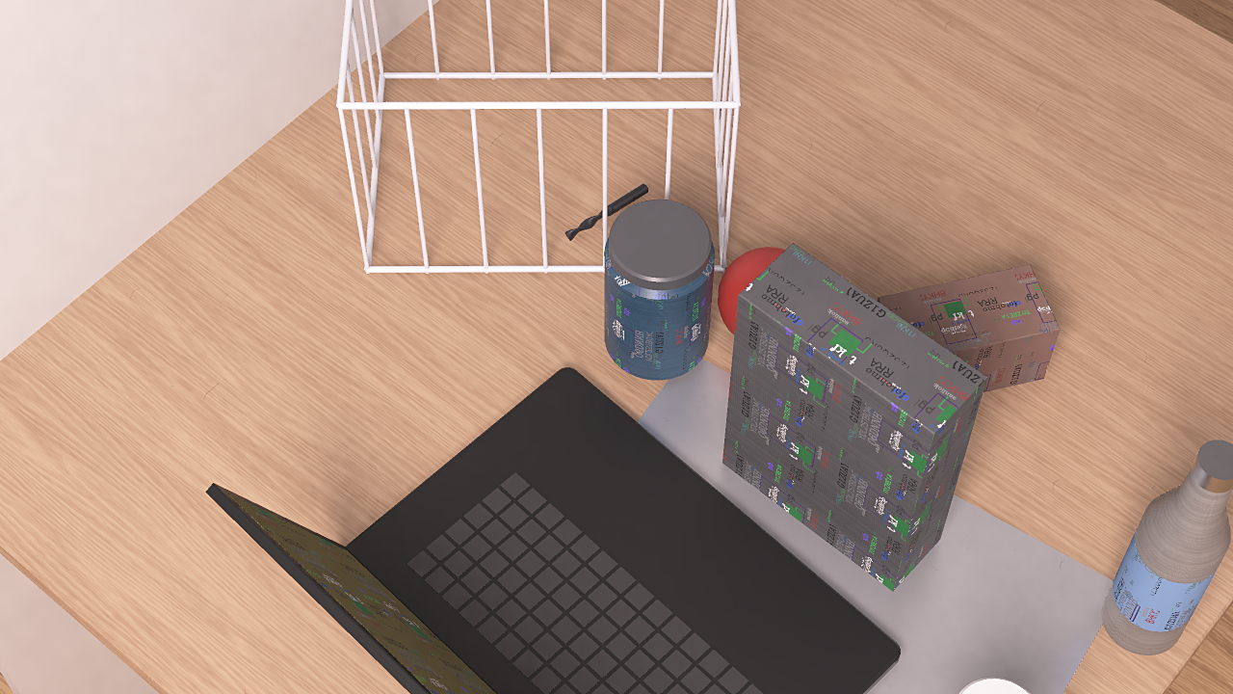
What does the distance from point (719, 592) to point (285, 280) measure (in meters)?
0.455

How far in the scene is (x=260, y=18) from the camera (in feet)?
5.376

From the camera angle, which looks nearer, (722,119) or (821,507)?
(821,507)

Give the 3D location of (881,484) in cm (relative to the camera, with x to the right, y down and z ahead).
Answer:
(18.5, 9.6, 140.9)

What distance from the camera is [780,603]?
58.51 inches

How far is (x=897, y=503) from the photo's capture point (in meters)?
1.411

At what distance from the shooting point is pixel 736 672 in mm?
1455

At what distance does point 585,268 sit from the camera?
1665 mm

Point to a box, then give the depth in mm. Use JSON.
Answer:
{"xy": [847, 414], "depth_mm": 1379}

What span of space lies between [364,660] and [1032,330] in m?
0.564

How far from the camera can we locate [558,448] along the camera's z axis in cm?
155.9

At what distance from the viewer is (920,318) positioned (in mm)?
1558

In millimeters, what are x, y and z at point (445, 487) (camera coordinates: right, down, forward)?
(-130, 107, 1540)

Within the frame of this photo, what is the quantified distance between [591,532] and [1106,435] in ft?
1.359

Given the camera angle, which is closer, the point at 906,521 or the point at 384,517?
the point at 906,521

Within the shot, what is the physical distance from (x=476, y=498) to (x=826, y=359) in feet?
1.069

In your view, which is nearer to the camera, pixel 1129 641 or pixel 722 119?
pixel 1129 641

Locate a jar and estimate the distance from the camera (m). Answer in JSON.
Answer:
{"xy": [658, 289], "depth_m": 1.503}

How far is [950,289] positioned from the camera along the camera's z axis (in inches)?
61.95
